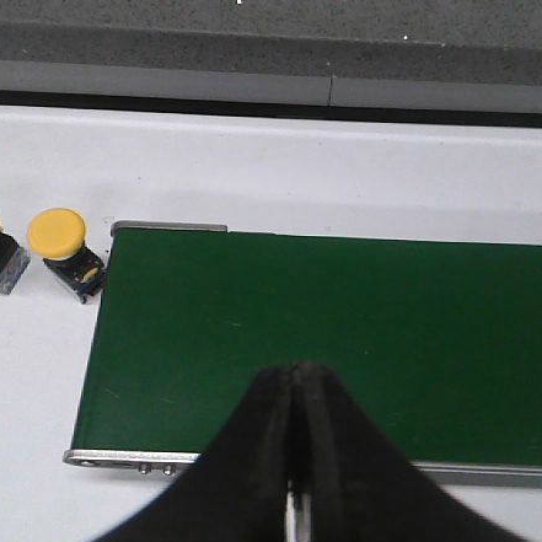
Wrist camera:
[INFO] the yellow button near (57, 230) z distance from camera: 40.1 cm
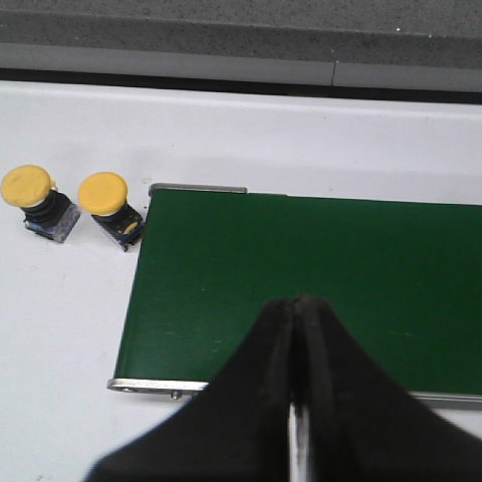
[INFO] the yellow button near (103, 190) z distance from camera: 38.7 cm
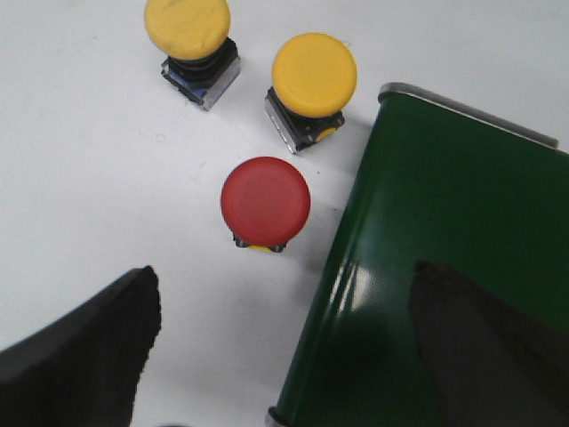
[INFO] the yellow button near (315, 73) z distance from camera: 19.3 cm
